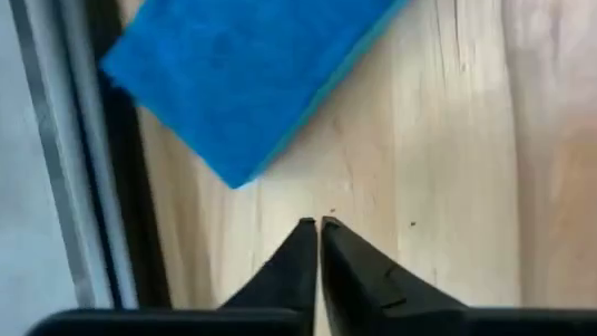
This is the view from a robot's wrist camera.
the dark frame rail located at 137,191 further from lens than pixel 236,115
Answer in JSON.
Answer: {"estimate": true}
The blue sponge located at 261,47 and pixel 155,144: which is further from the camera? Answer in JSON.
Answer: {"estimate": "pixel 155,144"}
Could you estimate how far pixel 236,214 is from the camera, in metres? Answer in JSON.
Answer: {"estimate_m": 0.133}
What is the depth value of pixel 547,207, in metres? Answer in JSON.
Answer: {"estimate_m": 0.104}
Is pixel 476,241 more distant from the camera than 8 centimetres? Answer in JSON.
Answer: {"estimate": true}
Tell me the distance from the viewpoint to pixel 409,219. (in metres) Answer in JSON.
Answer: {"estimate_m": 0.116}
